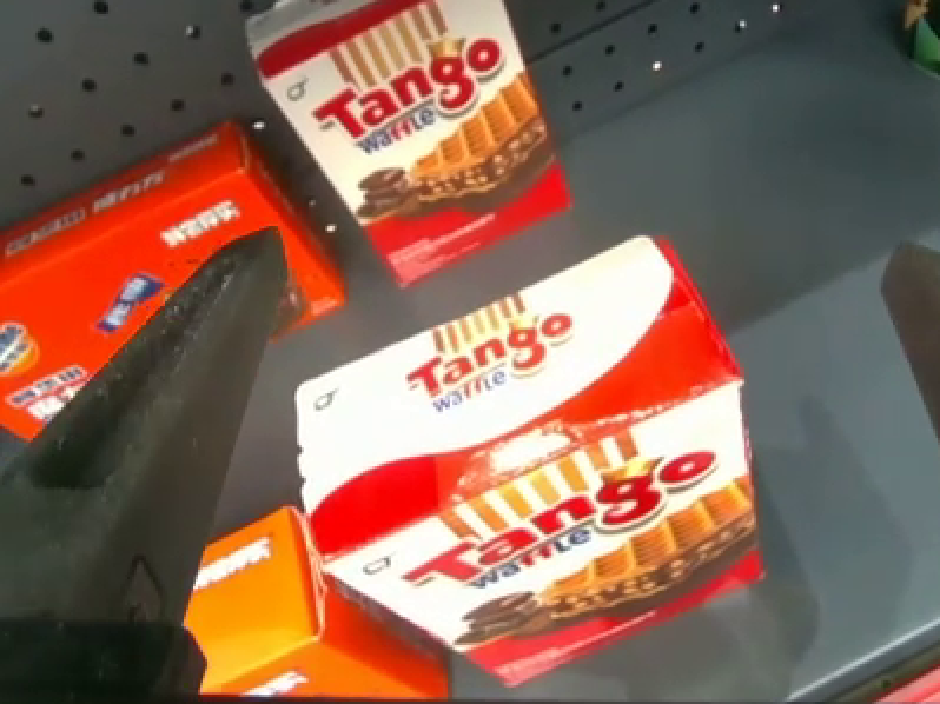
* **farther from camera (the red-and-white wafer box at pixel <526, 441> vs the orange box at pixel <12, 319>):** The orange box.
* **gripper opening for the red-and-white wafer box at pixel <526, 441>:** 4 inches.
* **d(the orange box at pixel <12, 319>, the red-and-white wafer box at pixel <526, 441>):** 11 inches.
